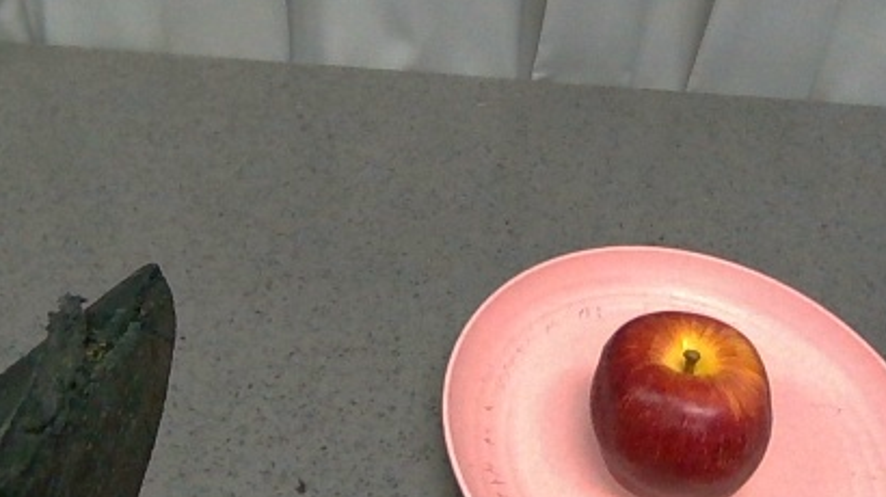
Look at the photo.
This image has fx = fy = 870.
the apple relative offset (hand frame):
right 8.6 cm, down 20.1 cm, forward 17.5 cm
